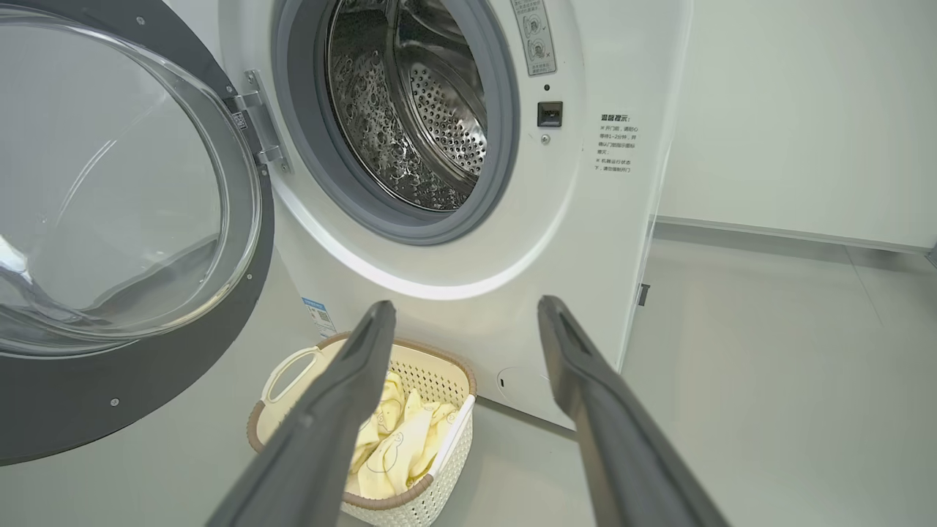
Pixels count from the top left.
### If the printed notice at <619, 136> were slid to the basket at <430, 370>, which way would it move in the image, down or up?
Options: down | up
down

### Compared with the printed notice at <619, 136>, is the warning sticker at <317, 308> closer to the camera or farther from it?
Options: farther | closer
farther

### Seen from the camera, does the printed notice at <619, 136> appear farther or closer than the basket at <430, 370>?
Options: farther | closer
closer

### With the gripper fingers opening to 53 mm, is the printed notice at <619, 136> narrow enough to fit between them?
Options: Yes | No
Yes

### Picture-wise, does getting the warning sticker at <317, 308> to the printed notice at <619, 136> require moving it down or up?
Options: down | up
up

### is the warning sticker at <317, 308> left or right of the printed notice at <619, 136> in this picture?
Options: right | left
left

